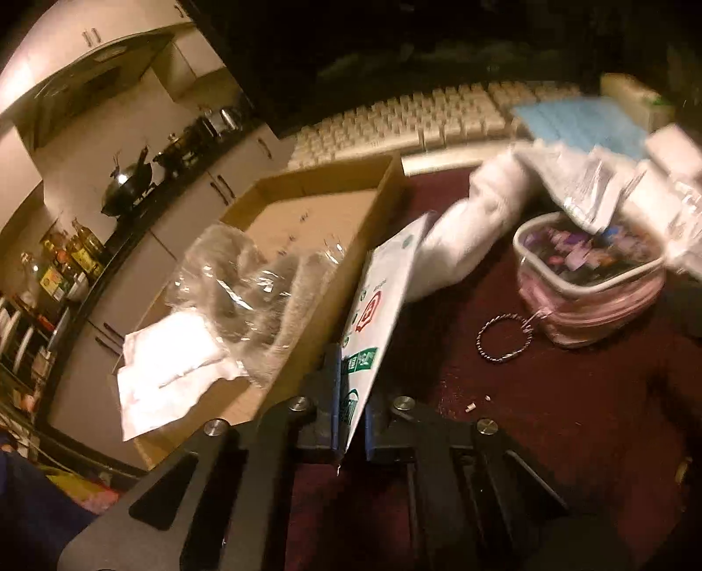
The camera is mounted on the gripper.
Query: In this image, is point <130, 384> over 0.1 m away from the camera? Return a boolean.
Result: true
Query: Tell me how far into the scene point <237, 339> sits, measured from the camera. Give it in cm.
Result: 16.0 cm
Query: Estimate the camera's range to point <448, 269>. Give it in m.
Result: 0.141 m
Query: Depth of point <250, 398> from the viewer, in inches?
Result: 6.0 in
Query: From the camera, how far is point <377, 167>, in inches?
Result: 9.2 in
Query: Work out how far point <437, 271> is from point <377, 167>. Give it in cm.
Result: 14.1 cm
